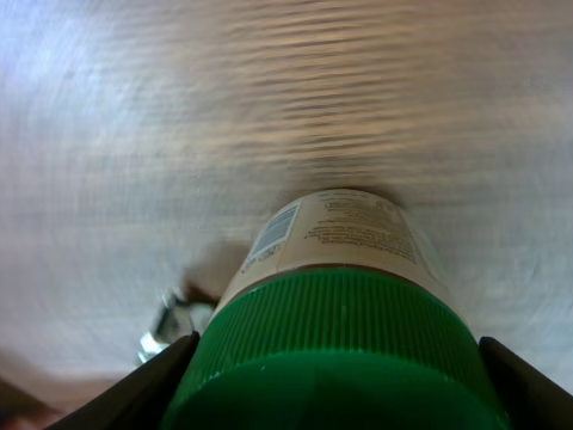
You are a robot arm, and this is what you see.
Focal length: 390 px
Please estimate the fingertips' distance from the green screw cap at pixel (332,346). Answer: 4.1 cm.
